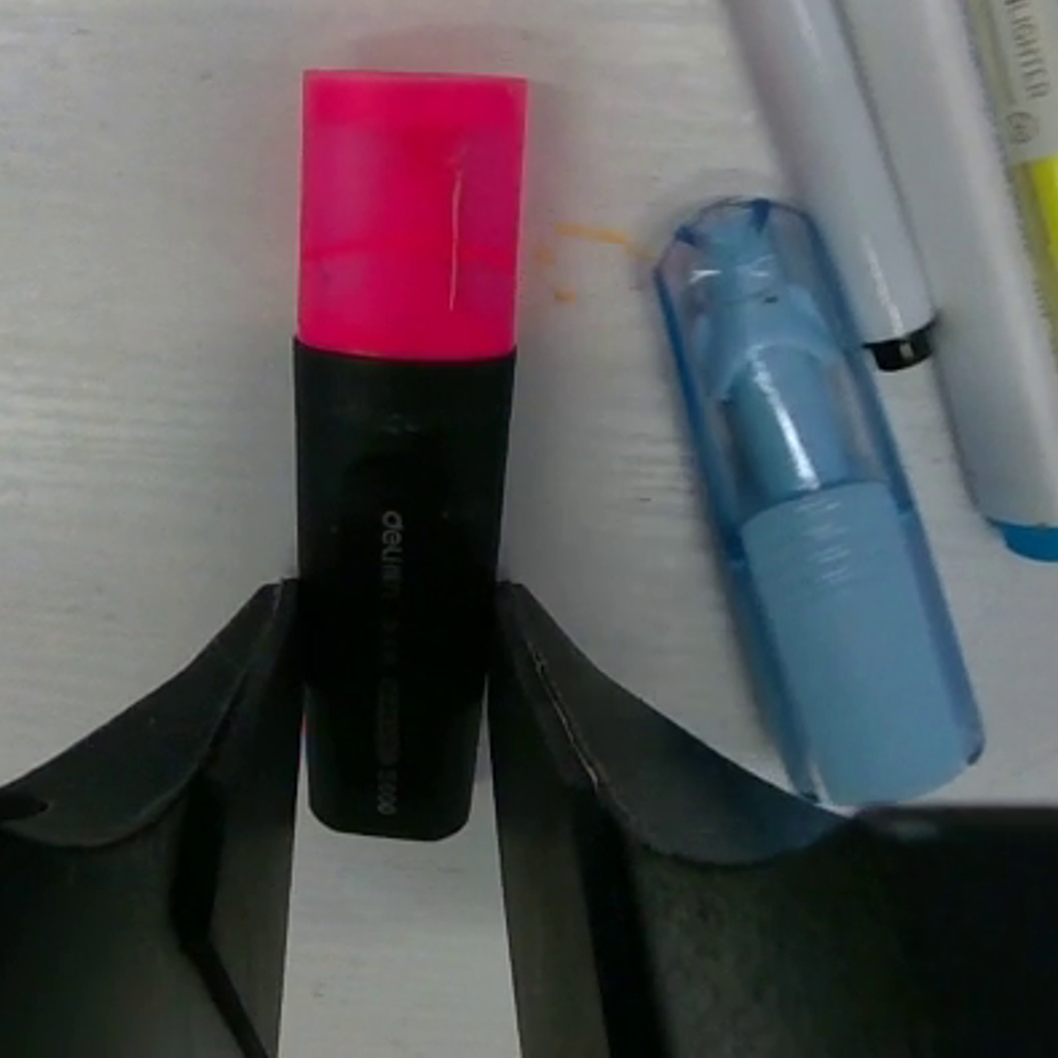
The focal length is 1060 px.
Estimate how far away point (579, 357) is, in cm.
13.9
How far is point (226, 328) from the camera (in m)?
0.140
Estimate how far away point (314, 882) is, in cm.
16.9
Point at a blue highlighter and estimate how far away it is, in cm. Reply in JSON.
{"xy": [861, 684], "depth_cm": 13.8}
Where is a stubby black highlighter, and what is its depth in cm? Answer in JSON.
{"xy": [416, 159], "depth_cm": 11.3}
